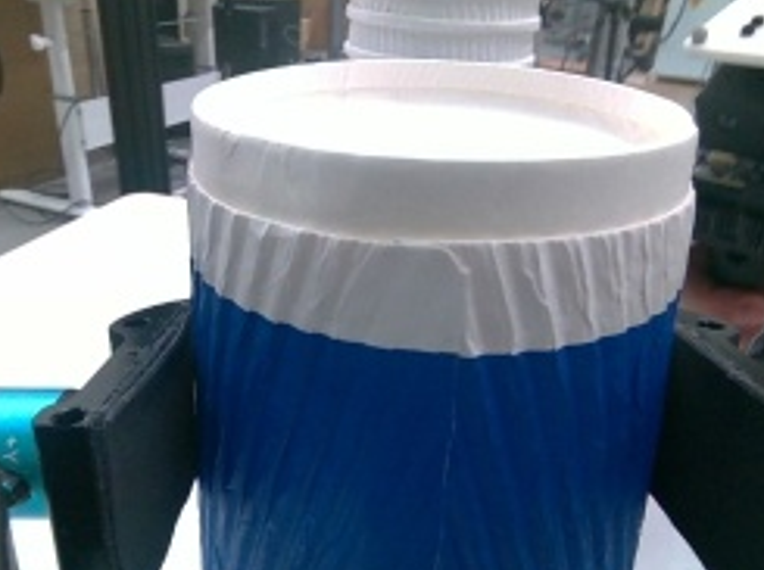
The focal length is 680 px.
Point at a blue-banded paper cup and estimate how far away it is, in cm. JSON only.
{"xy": [441, 207], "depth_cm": 6.2}
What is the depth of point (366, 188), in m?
0.062
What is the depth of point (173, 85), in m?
2.397
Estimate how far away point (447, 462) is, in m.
0.070
